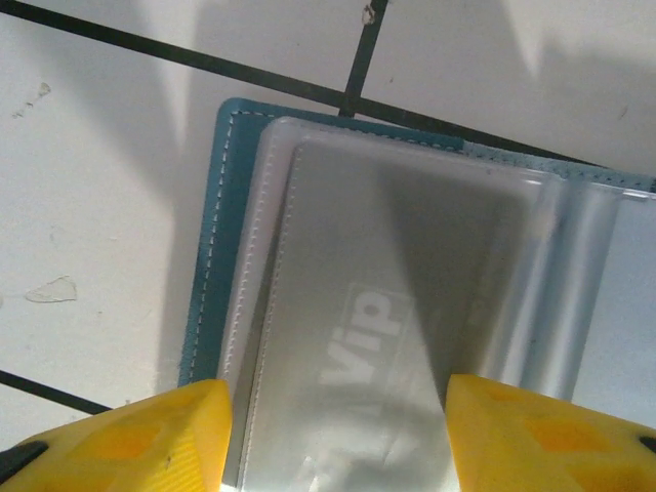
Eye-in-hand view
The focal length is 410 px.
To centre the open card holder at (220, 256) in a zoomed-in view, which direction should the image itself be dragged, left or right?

right

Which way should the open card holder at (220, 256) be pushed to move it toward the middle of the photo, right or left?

right

